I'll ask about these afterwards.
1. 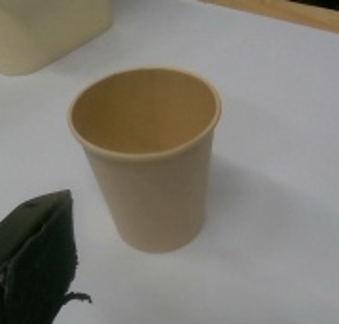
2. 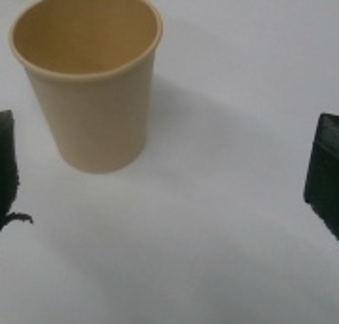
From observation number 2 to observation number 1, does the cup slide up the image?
no
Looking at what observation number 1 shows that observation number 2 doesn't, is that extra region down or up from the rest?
up
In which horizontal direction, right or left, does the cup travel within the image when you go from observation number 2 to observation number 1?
right
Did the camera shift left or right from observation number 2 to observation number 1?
left
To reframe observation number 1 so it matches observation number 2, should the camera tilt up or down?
down
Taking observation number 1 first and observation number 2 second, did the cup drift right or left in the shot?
left
